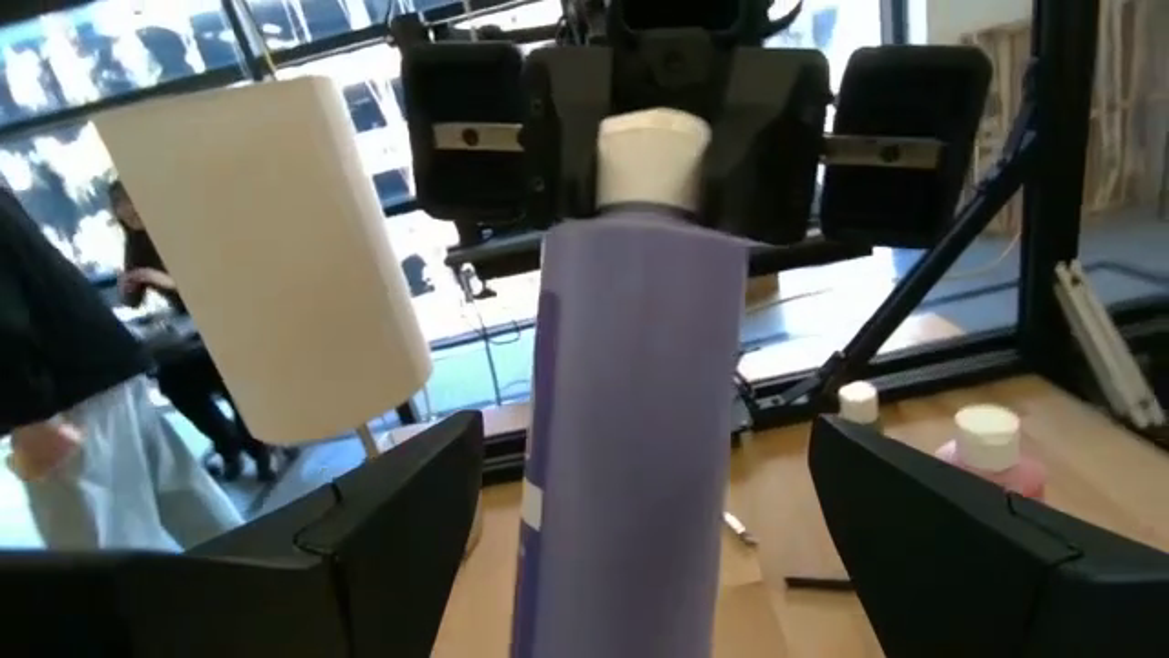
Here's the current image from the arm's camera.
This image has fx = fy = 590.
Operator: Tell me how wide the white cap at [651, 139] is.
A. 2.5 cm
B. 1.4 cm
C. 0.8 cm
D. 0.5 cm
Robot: A
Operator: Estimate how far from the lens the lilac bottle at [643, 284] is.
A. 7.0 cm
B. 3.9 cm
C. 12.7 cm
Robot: C
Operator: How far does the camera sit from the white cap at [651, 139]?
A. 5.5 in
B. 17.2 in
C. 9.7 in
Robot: A
